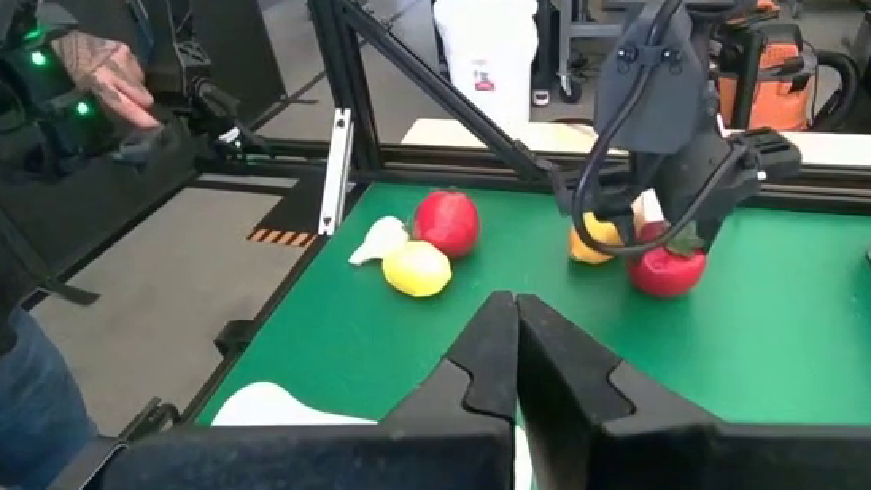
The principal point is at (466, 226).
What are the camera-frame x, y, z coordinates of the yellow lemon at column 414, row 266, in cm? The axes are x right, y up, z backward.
(-5.0, -3.7, -48.0)

